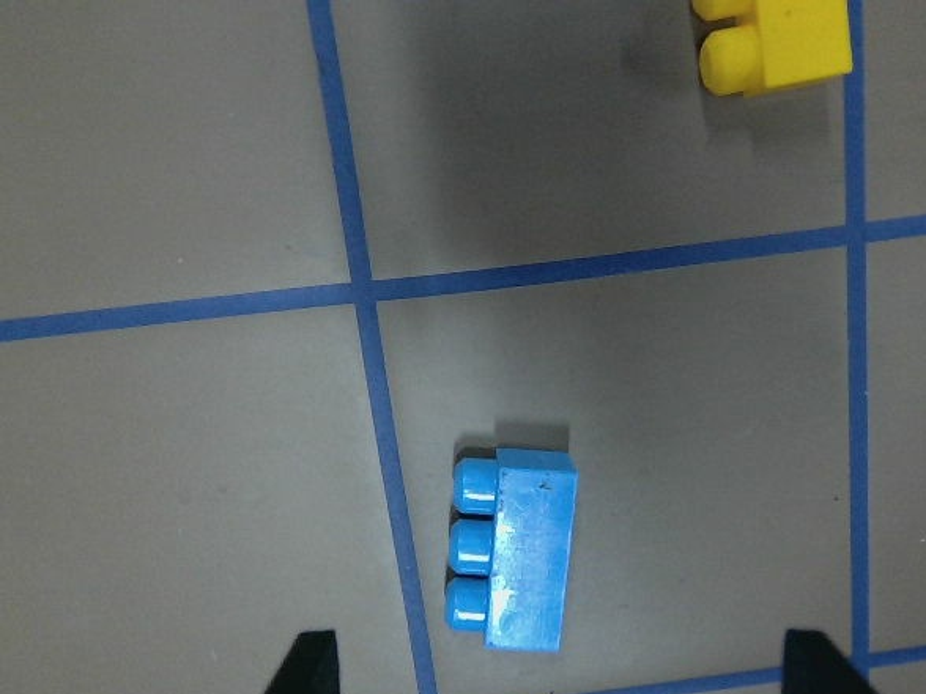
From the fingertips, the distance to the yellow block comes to 0.26 m.
